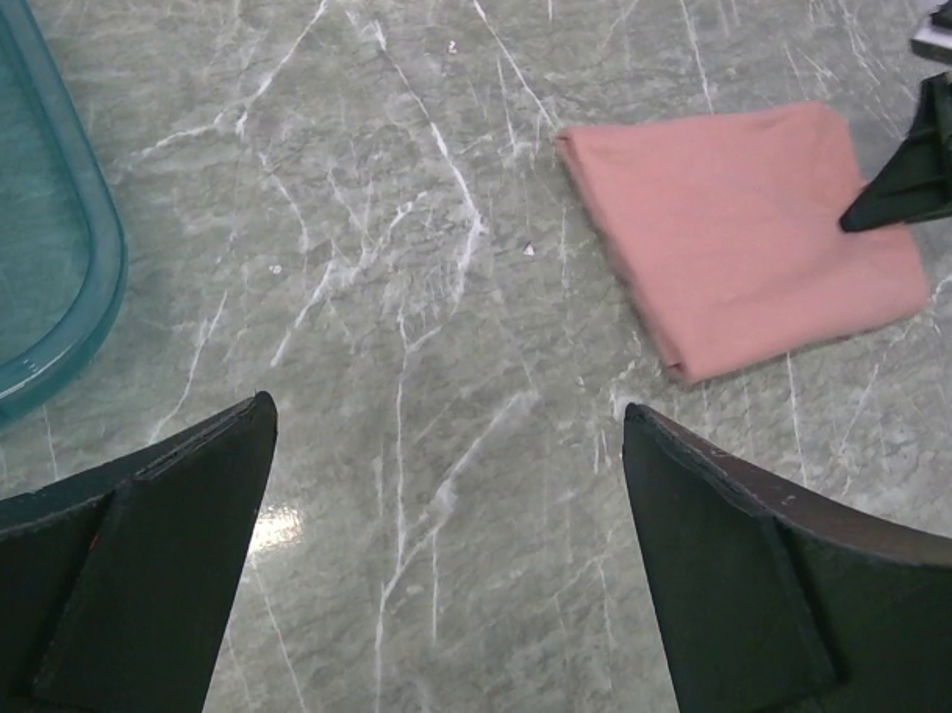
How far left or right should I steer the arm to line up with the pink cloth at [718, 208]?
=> Right by 199 millimeters
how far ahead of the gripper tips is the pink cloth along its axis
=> Roughly 312 millimeters
